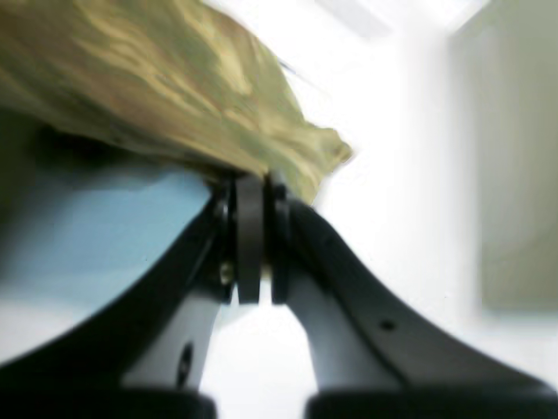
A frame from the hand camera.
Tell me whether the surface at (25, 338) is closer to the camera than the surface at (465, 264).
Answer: Yes.
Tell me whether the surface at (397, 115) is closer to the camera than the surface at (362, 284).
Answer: No.
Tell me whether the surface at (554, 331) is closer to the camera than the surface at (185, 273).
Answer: No.
